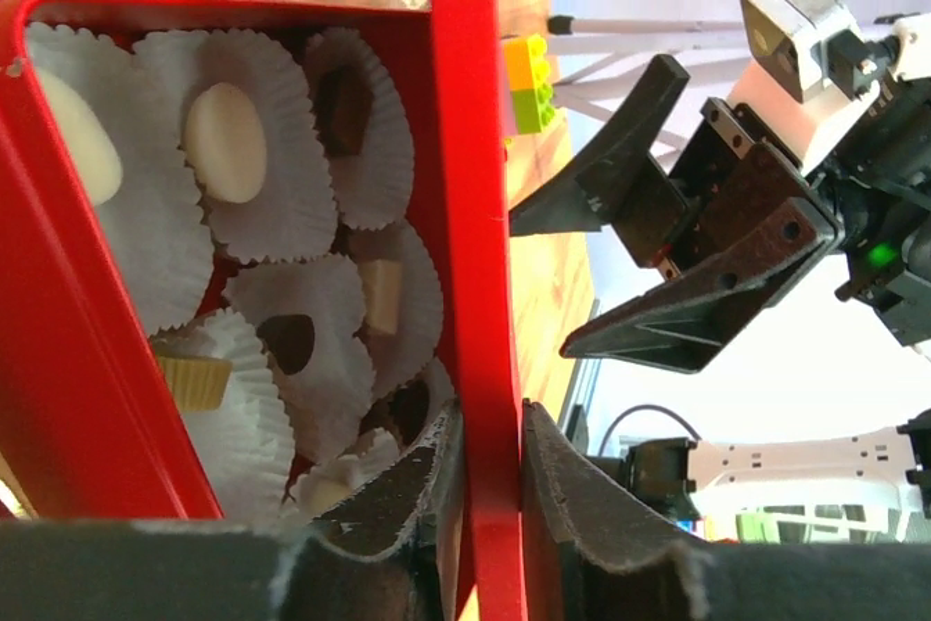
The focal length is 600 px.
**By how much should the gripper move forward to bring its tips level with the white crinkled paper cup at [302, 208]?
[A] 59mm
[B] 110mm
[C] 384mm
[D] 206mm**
B

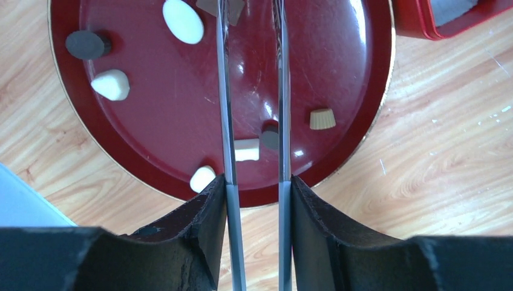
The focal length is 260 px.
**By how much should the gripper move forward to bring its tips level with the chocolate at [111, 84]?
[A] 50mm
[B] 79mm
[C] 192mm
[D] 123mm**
D

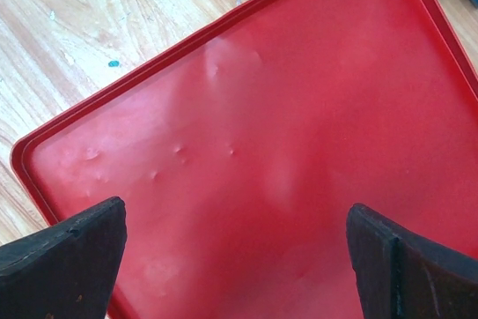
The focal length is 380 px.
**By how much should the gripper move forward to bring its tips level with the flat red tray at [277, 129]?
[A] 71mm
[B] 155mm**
A

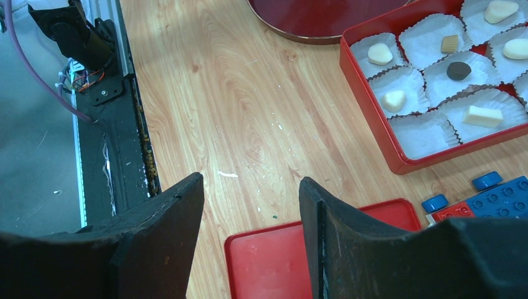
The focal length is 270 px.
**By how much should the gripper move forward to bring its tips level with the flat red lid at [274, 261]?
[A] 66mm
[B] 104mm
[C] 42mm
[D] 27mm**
D

